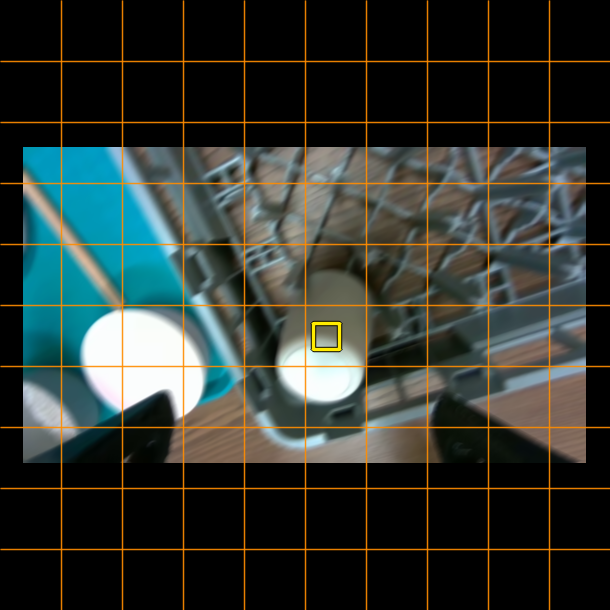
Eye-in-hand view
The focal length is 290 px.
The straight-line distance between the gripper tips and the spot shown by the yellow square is 8.3 cm.
